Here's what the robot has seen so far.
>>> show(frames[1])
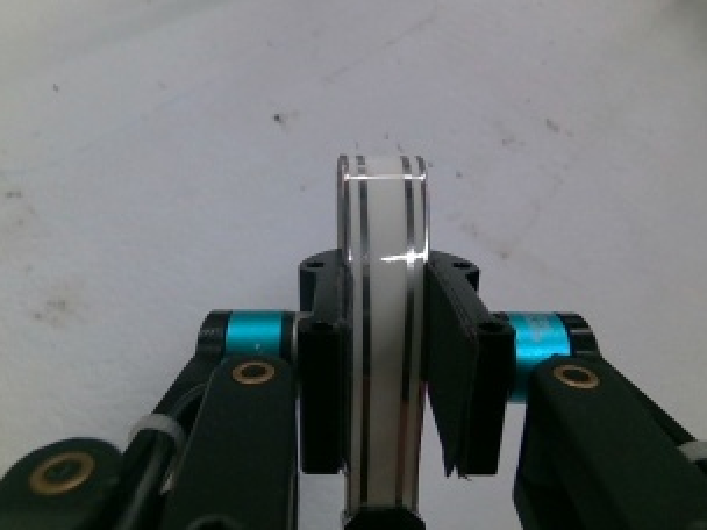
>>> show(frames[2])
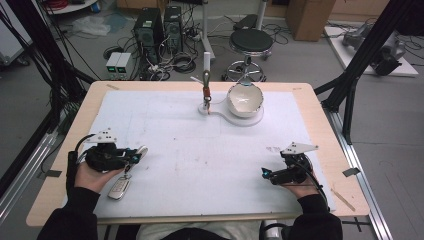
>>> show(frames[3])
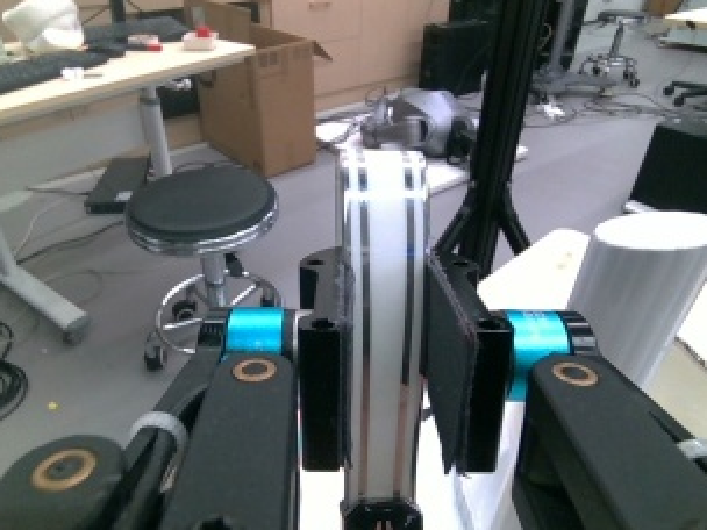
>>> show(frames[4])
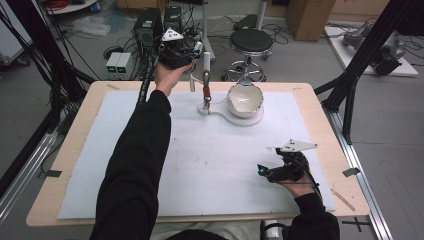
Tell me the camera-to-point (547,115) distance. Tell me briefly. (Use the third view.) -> 290.5 centimeters or so.
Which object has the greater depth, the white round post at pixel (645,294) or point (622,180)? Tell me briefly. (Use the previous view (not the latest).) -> It's point (622,180).
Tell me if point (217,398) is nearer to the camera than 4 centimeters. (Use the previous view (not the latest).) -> No.
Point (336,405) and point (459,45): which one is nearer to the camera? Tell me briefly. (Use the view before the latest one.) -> That's point (336,405).
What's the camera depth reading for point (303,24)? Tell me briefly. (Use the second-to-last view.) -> About 250.8 centimeters.
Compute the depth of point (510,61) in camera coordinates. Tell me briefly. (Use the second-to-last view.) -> 116.8 centimeters, roughly.
